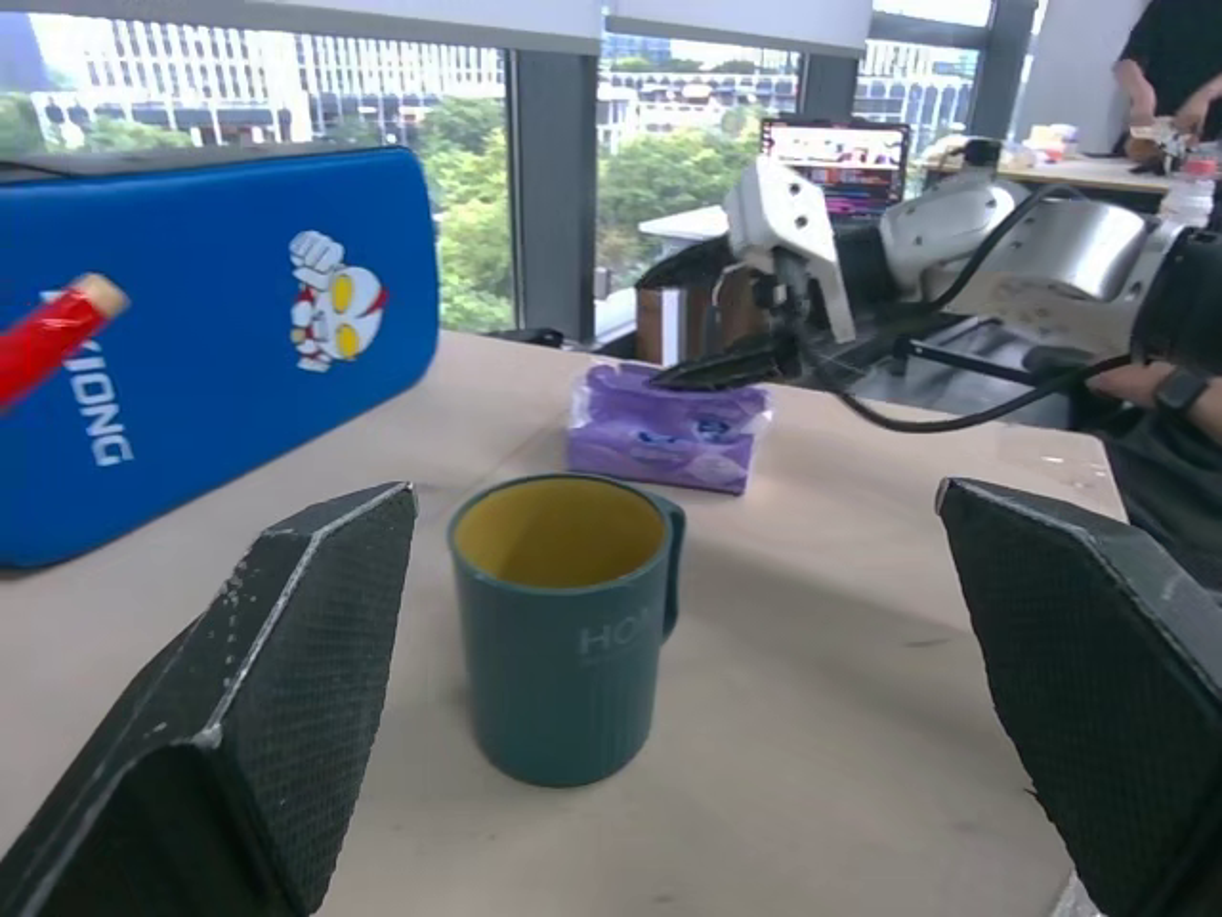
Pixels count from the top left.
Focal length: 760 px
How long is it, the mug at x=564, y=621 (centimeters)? around 11.3cm
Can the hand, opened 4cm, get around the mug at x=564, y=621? no
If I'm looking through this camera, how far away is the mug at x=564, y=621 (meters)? around 0.235m
